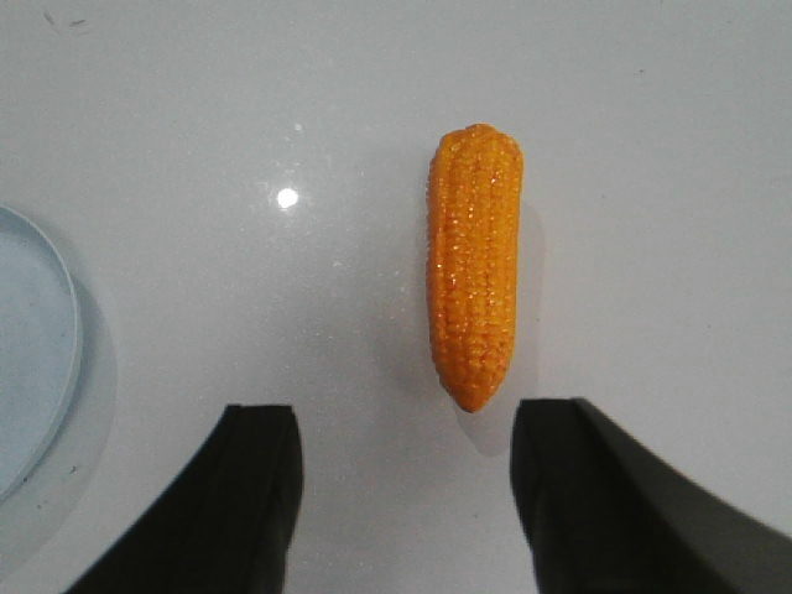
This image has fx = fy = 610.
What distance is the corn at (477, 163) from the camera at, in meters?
0.277 meters
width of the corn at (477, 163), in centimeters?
3.9 centimeters
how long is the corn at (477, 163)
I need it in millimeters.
132 millimeters
